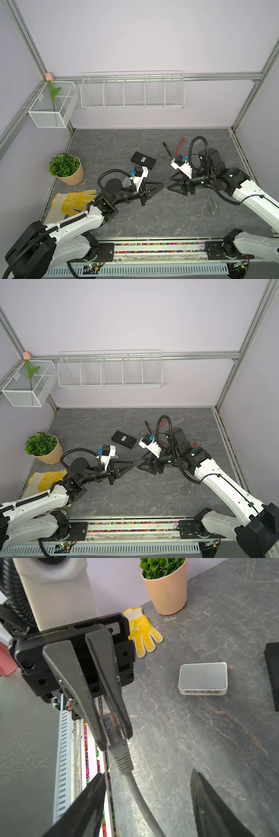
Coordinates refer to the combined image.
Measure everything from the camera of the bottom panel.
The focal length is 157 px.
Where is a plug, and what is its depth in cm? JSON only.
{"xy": [119, 749], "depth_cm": 10.9}
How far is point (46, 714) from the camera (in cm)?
49.9
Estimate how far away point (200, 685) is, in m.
0.349
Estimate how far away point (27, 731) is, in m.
0.490
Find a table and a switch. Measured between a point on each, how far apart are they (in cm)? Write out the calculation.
Table: pixel (236, 751), depth ≈ 28.8 cm
Switch: pixel (203, 677), depth ≈ 35.7 cm
Difference across the image ≈ 13.8 cm
Depth difference = 35.7 − 28.8 = 6.9 cm
Distance = √(difference across the image² + depth difference²) = √(13.8² + 6.9²) = 15.4 cm
